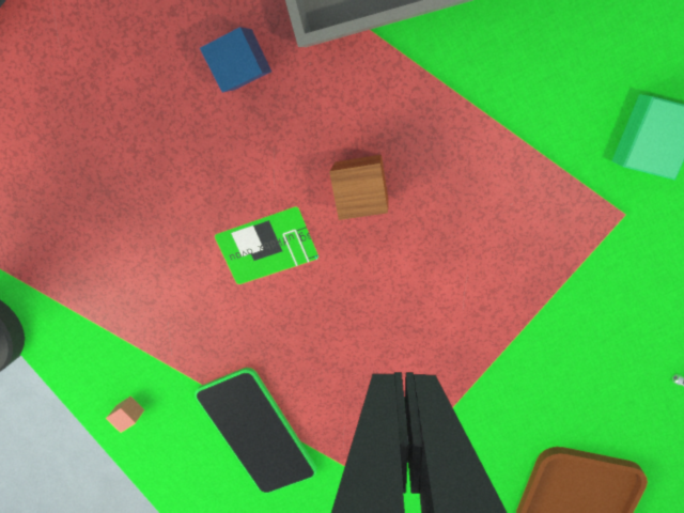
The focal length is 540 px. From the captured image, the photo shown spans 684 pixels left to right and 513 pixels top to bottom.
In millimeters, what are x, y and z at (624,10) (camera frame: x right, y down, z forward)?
(221, -192, 413)

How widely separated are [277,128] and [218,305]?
18.4cm

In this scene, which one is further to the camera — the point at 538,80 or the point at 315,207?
the point at 315,207

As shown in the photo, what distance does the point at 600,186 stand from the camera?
46.2cm

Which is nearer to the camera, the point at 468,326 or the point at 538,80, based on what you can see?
the point at 538,80

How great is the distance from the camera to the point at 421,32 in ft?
1.42

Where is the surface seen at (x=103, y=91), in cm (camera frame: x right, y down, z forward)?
(-20.6, -14.3, 47.2)

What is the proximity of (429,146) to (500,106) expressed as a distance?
2.66 inches

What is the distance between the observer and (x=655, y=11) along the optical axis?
0.41 m

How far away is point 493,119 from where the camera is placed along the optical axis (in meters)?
0.45

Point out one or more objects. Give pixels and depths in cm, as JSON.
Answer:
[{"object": "phone", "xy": [255, 430], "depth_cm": 57.5}, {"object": "cube", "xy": [359, 187], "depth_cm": 43.8}, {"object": "bolt", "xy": [682, 382], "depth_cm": 51.0}, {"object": "tray", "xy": [581, 483], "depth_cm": 57.0}, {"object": "block", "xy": [658, 136], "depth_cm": 41.7}, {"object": "card", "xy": [267, 246], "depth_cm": 50.8}]

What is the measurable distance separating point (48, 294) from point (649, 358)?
597 mm

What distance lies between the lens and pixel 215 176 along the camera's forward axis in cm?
49.0

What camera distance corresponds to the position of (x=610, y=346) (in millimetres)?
514

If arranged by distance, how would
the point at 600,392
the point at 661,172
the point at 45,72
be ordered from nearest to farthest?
the point at 661,172, the point at 45,72, the point at 600,392

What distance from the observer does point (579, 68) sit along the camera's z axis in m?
0.43

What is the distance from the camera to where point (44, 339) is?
1.873 ft

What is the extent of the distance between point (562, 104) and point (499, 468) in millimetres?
381
